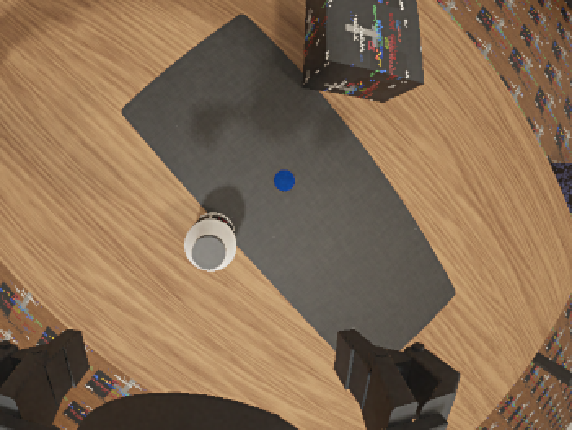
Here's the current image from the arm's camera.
So how far is the bottle at column 211, row 245 from the coin at column 284, row 179? A rough figure will do. Spell it out.
Answer: Fourteen centimetres
how much deeper in the frame is the coin at column 284, row 179 than the box at column 360, row 33
A rough figure will do. Spell it out.
Answer: Ten centimetres
Is the bottle at column 211, row 245 set back farther from the camera than the spot at pixel column 387, row 188?
Answer: No
Calculate the distance from the spot at pixel column 264, row 310 to the box at column 360, row 33. A rough figure will do. Spell it out.
Answer: Thirty-four centimetres
Quick one: depth of the spot at pixel column 264, row 310? A rough figure will do. Spell it out.
Answer: Thirty-eight centimetres
What's the camera's distance to the spot at pixel column 103, row 227? A rough figure will do. Spell it out.
Answer: Thirty-three centimetres
